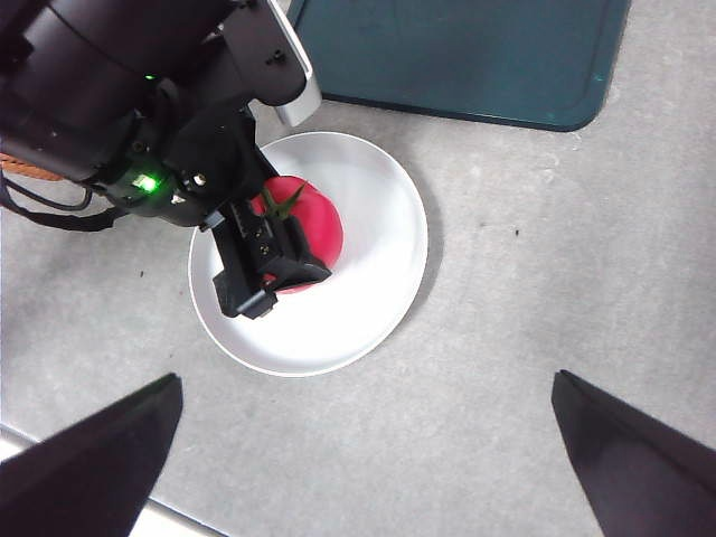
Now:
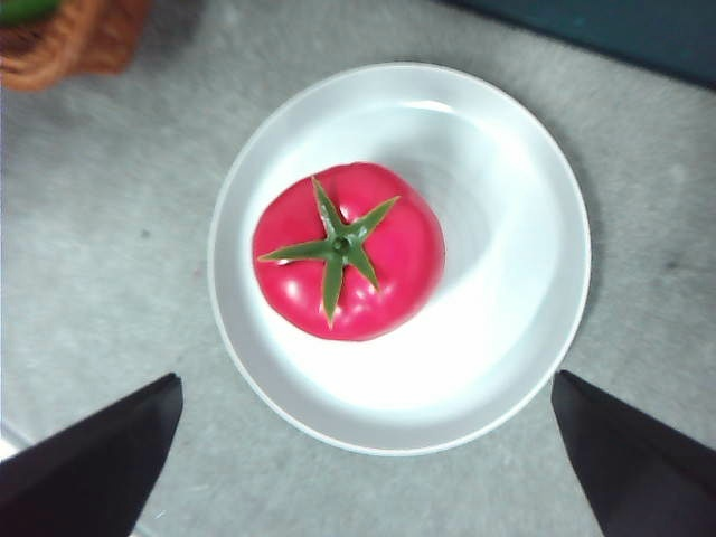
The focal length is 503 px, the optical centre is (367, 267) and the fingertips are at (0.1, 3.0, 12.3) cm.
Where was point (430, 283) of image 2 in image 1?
[329, 246]
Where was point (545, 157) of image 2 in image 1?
[395, 172]
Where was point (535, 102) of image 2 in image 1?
[389, 145]
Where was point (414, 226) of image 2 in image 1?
[318, 202]
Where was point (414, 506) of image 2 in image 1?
[347, 418]
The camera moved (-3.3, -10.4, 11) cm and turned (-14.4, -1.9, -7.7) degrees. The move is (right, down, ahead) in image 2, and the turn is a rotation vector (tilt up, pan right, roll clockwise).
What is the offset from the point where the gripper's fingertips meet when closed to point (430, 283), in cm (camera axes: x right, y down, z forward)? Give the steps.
Match in image 1: (329, 246)
Lens distortion: small
Without the rotation = (329, 246) rotated by (14.4, 1.9, 7.7) degrees = (357, 112)
Shift in y = 112 - 283 = -171 px
Pixels from centre = 112 - 267 = -155 px
Depth = (focal length * move down - pixels from centre * move ahead) / shift = (503 * (-10.4) - (-155) * 11) / (-171) = (-5231.2 - (-1705)) / (-171) = -3526.2 / (-171) = 20.6 cm
Right of the camera = (x - centre x) * depth / focal length = (430 - 367) * 20.6 / 503 = 2.6 cm
Down from the camera = (y - centre y) * depth / focal length = (283 - 267) * 20.6 / 503 = 0.7 cm
Offset = (right, down, depth) - fingertips = (2.6, 0.7, 20.6) - (0.1, 3.0, 12.3) = (2.5, -2.3, 8.3) cm
If I closed now, would that point be between the fingertips? no
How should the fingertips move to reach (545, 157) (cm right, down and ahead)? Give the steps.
Match in image 1: (395, 172)
Lens distortion: small
Without the rotation = (395, 172) rotated by (14.4, 1.9, 7.7) degrees = (437, 38)
Shift in y = 38 - 157 = -119 px
Pixels from centre = 38 - 267 = -229 px
Depth = (focal length * move down - pixels from centre * move ahead) / shift = (503 * (-10.4) - (-229) * 11) / (-119) = (-5231.2 - (-2519)) / (-119) = -2712.2 / (-119) = 22.8 cm
Right of the camera = (x - centre x) * depth / focal length = (545 - 367) * 22.8 / 503 = 8.1 cm
Down from the camera = (y - centre y) * depth / focal length = (157 - 267) * 22.8 / 503 = -5.0 cm
Offset = (right, down, depth) - fingertips = (8.1, -5.0, 22.8) - (0.1, 3.0, 12.3) = (8.0, -8.0, 10.5) cm
If I closed now, would that point be between the fingertips? no
